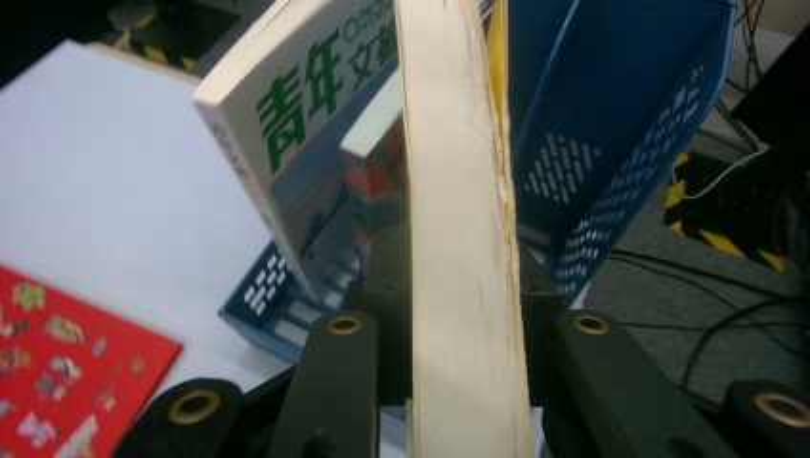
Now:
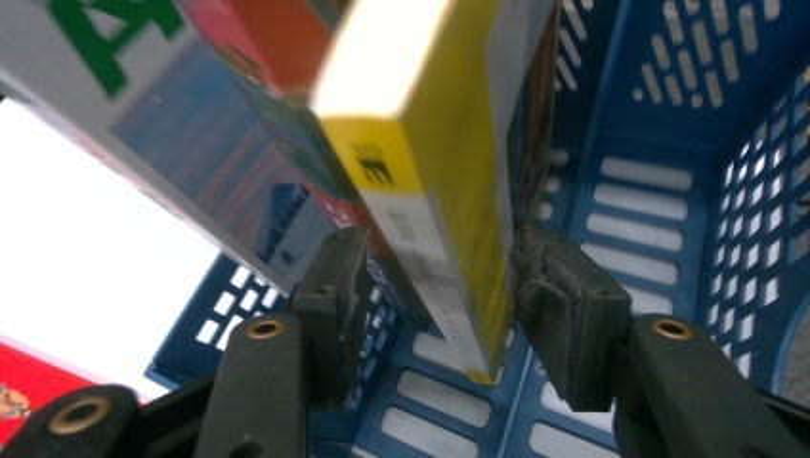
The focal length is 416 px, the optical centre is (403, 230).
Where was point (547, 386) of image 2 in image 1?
hidden
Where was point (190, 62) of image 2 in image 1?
[302, 154]
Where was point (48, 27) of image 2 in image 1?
[264, 147]
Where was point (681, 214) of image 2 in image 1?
[542, 260]
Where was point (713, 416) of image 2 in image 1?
on the gripper
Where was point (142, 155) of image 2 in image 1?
[273, 199]
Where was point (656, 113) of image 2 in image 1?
[536, 199]
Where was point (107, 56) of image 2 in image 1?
[277, 156]
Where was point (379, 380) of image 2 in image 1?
hidden
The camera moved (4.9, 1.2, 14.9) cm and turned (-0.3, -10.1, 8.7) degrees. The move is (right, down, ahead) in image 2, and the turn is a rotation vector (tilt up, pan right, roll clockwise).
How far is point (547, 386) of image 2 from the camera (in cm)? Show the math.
Match in image 1: hidden, so can't triangulate
Depth: about 23.9 cm
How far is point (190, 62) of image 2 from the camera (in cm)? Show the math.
Match in image 1: (302, 154)
Lens distortion: small
With the camera's turn undone = (302, 154) rotated by (0.3, 10.1, -8.7) degrees = (367, 164)
Shift in x = 367 - 190 = 177 px
Pixels from centre = 367 - 403 = -36 px
Depth = (focal length * move right - pixels from centre * move ahead) / shift = (416 * 4.9 - (-36) * 14.9) / 177 = (2038.4 - (-536.4)) / 177 = 2574.8 / 177 = 14.5 cm
